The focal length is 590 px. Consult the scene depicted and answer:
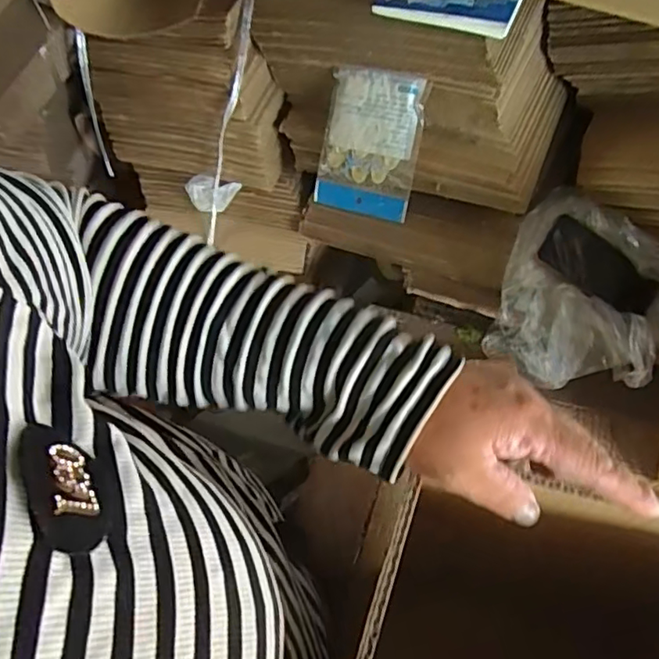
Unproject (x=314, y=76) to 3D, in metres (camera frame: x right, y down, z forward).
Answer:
(-0.018, -0.348, 0.846)

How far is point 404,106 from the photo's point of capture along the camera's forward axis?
0.776 metres

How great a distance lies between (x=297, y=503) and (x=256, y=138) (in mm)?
525

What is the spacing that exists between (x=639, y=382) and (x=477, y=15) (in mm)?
476

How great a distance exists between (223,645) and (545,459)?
0.174m

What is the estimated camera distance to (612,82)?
2.575ft

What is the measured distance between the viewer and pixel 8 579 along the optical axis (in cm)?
15.8

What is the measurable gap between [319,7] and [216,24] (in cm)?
13.7

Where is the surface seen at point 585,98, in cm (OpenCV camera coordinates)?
(34.8, -31.1, 80.6)

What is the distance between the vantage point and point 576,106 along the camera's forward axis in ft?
2.686

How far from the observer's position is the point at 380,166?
2.683 feet

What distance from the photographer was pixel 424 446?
28.0 centimetres

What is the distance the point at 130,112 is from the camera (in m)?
0.927

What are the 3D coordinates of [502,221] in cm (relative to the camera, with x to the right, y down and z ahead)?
(24.4, -15.0, 83.0)

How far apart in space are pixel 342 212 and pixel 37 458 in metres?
0.720

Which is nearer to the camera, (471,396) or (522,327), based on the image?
(471,396)

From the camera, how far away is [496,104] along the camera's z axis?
0.751 meters

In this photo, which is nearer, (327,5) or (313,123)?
(327,5)

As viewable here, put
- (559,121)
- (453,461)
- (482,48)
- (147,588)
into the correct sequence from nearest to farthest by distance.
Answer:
(147,588) < (453,461) < (482,48) < (559,121)

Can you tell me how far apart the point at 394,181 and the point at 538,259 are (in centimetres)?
22.1

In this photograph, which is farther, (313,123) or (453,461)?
(313,123)

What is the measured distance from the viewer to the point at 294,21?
0.820 meters

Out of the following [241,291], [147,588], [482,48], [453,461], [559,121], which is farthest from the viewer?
[559,121]
